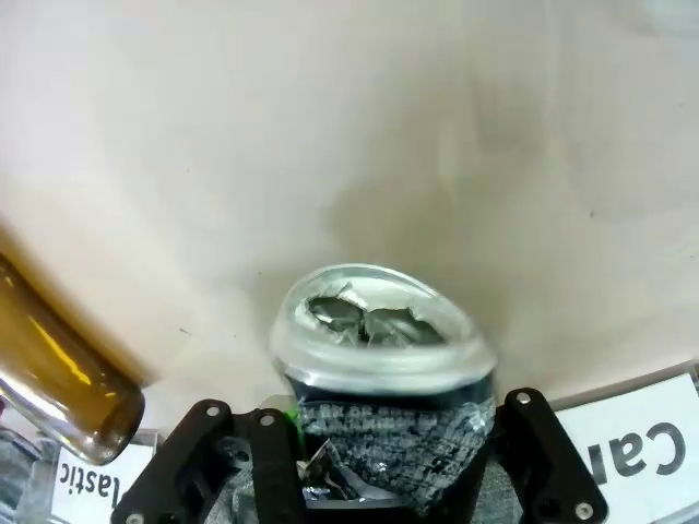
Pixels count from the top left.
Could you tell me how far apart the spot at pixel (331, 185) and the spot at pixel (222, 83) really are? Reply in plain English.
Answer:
Estimated: 46 mm.
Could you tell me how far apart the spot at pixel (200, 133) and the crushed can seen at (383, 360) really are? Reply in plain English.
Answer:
Estimated: 88 mm.
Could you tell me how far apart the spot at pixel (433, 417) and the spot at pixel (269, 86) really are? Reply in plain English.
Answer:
Estimated: 106 mm.
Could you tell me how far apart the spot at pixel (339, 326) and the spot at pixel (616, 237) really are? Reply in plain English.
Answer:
Estimated: 105 mm.
